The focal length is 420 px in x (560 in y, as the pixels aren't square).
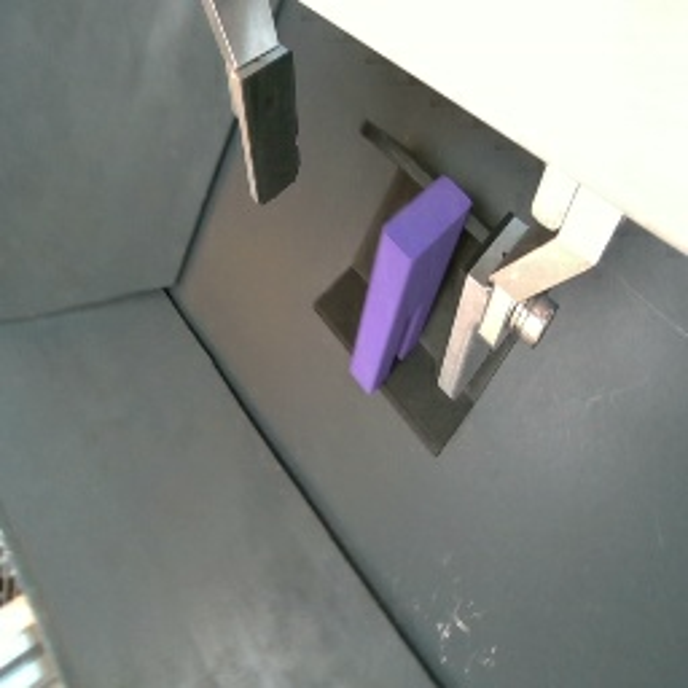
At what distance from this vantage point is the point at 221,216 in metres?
0.398

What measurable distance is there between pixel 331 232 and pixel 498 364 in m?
0.149

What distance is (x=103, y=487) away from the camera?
0.367m

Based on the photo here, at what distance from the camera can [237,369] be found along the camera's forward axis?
15.92 inches

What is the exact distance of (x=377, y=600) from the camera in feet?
1.115

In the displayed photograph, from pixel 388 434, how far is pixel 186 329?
0.223 m

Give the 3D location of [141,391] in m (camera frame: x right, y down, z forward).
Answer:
(-0.187, 0.034, 0.400)

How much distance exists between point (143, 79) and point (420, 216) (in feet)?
0.905

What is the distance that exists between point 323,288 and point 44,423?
0.917 ft

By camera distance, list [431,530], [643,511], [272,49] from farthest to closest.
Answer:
[431,530] → [643,511] → [272,49]

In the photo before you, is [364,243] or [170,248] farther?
[170,248]

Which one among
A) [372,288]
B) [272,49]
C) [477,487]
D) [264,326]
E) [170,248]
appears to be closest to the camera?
[272,49]

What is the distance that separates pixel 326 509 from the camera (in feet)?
1.199

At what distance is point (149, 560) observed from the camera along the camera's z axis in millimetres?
347

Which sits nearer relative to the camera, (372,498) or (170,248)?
(372,498)

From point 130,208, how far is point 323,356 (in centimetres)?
21.5

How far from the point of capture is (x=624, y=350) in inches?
9.69

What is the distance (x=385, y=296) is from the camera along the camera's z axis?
0.222 m

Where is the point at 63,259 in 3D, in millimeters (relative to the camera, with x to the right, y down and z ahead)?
(-267, -62, 406)

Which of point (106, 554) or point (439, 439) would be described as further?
point (106, 554)

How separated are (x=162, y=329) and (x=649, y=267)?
15.80 inches

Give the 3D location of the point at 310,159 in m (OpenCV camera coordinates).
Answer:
(-0.021, -0.113, 0.343)

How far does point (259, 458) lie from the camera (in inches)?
14.85
